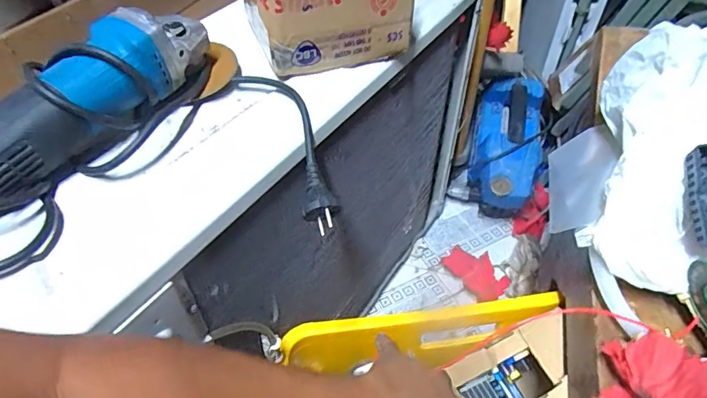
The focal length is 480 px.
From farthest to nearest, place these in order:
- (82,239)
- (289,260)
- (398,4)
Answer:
1. (289,260)
2. (398,4)
3. (82,239)

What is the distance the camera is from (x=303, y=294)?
62.5 cm

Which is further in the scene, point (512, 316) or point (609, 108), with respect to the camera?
point (512, 316)

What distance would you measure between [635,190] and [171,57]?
1.546 ft

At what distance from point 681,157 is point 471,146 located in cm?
63.4

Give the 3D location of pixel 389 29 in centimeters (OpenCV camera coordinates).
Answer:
(3.8, -18.1, 51.1)

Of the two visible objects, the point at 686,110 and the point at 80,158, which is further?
the point at 686,110

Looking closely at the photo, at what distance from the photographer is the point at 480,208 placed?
3.596 ft

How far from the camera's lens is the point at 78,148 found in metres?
0.398

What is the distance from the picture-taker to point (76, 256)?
0.446m

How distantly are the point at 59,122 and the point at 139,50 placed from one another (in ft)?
0.285

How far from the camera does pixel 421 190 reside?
885 mm

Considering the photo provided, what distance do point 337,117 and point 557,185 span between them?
296 mm

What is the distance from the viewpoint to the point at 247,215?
429mm

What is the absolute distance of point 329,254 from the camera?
0.645m

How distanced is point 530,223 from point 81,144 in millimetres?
902

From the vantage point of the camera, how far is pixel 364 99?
1.728 ft

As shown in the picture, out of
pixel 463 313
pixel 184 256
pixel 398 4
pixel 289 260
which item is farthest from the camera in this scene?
pixel 463 313

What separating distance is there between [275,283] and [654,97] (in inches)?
17.90

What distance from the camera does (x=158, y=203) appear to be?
45.4cm

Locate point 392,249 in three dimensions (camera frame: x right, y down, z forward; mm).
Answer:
(72, 94, 891)

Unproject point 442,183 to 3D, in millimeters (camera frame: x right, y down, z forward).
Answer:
(192, -33, 1037)

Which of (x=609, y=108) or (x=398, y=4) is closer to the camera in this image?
(x=398, y=4)
